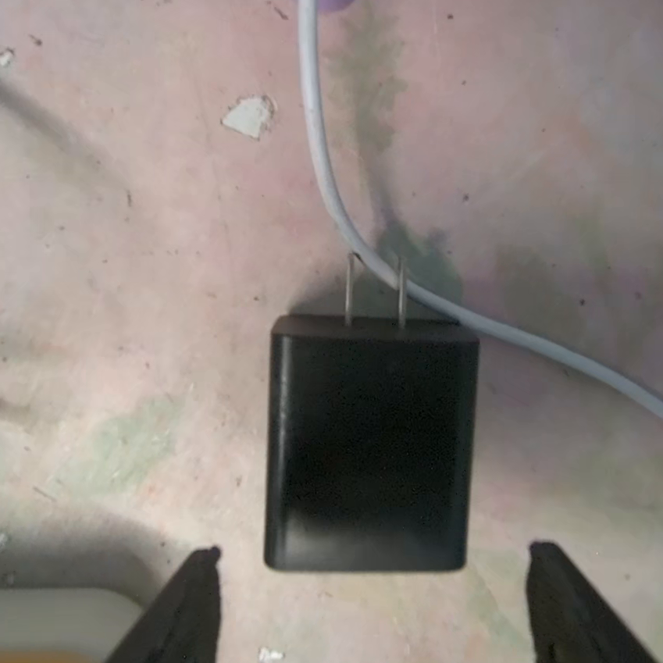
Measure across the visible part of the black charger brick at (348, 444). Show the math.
Real size ~ 4.5 cm
Edge pixels: (268, 442), (471, 449)
Size in the image = sqrt((471 - 268)**2 + (449 - 442)**2) = 203 px
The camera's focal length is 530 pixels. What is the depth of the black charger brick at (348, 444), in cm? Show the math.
Distance = focal length * real size / size in the image = 530 * 4.5 / 203 = 11.7 cm
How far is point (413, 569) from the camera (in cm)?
12.0
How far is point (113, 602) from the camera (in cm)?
13.8
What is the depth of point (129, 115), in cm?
13.4
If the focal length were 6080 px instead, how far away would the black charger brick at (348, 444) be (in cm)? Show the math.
Distance = focal length * real size / size in the image = 6080 * 4.5 / 203 = 134.8 cm
